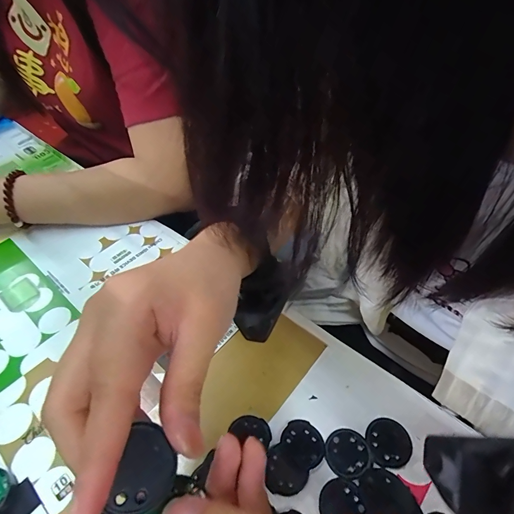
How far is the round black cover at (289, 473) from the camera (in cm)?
21.6
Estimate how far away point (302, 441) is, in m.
0.224
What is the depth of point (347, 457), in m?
0.219
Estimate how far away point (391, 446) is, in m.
0.222
